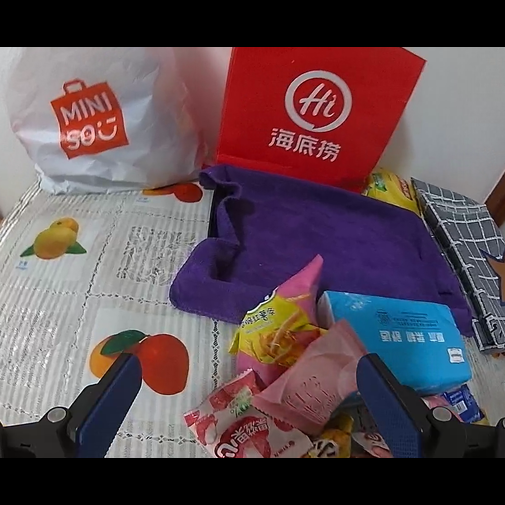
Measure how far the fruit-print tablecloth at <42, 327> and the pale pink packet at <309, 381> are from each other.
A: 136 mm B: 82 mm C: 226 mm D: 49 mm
C: 226 mm

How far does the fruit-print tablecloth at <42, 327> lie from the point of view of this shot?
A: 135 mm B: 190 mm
B: 190 mm

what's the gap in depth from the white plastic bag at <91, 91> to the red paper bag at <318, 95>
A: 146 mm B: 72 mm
B: 72 mm

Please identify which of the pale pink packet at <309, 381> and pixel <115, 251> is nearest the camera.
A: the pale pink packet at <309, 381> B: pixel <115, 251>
A: the pale pink packet at <309, 381>

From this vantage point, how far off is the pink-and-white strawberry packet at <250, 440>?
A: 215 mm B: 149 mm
B: 149 mm

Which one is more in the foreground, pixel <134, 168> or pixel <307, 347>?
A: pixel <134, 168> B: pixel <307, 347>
B: pixel <307, 347>

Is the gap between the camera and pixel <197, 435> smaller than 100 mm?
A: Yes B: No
B: No

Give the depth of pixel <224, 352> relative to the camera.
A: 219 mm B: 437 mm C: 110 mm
A: 219 mm

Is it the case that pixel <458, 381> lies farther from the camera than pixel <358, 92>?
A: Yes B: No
B: No

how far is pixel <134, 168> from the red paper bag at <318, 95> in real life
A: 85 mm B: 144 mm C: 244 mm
C: 244 mm

